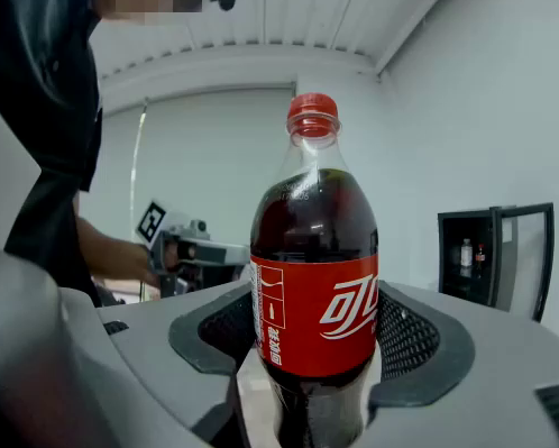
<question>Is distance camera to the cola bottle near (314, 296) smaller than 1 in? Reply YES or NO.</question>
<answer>NO</answer>
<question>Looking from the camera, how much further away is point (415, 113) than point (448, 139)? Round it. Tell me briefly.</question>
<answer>10 in farther.</answer>
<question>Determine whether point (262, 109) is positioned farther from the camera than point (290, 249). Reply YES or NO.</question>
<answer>YES</answer>
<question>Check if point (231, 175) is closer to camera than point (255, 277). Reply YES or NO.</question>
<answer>NO</answer>
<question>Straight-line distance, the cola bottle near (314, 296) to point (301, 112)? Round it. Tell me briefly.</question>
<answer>Straight line: 4 in.</answer>
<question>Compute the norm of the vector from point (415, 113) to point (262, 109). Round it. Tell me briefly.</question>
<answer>Estimated: 60 in.</answer>
